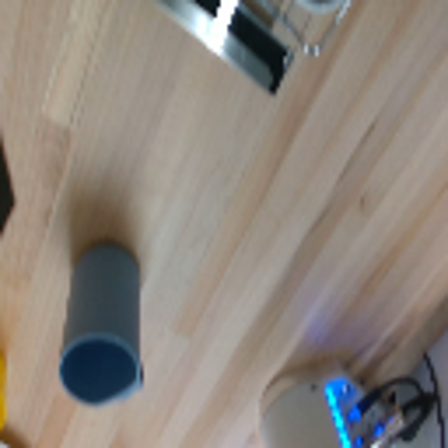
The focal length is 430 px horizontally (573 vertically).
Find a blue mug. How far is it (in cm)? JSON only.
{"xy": [103, 323], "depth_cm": 41.9}
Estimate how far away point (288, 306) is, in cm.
56.5
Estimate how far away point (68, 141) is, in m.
0.42
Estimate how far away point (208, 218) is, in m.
0.48
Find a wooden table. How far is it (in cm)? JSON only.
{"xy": [264, 229], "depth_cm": 50.1}
